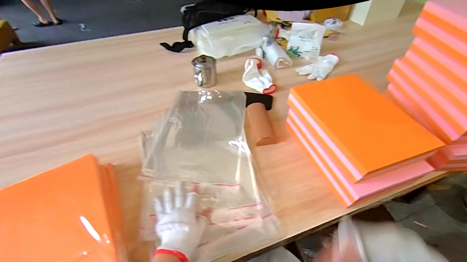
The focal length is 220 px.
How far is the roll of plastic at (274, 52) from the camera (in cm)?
94.0
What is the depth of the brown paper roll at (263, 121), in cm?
68.4
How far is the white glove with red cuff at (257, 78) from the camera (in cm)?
86.0
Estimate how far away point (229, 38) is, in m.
0.955
